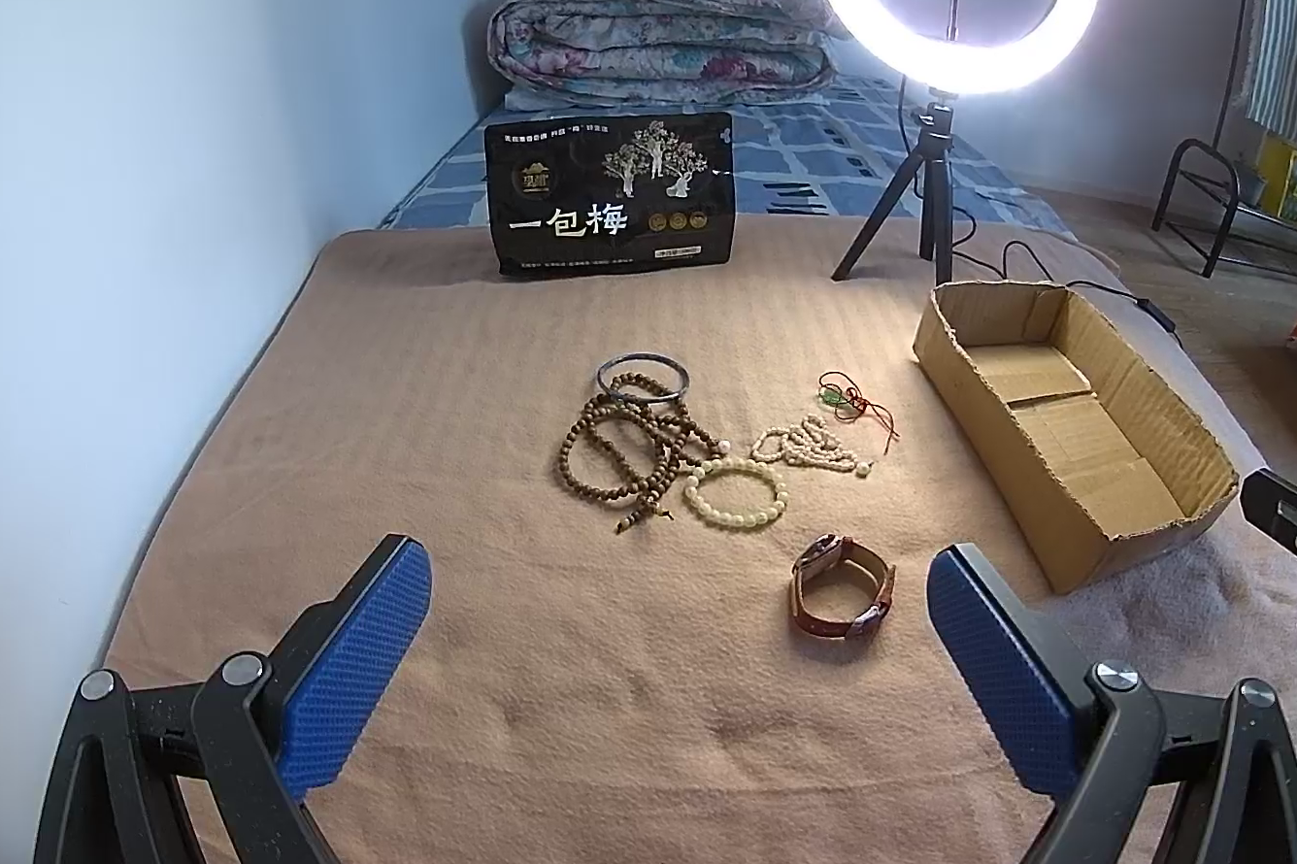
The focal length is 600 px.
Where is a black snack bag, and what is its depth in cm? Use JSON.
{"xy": [592, 192], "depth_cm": 54.4}
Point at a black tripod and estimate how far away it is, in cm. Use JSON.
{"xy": [932, 149], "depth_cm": 48.2}
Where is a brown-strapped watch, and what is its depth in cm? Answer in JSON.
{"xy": [824, 551], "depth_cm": 31.6}
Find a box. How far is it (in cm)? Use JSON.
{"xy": [1105, 468], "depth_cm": 36.5}
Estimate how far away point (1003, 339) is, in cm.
48.3
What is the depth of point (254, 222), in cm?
47.7
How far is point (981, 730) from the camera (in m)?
0.241
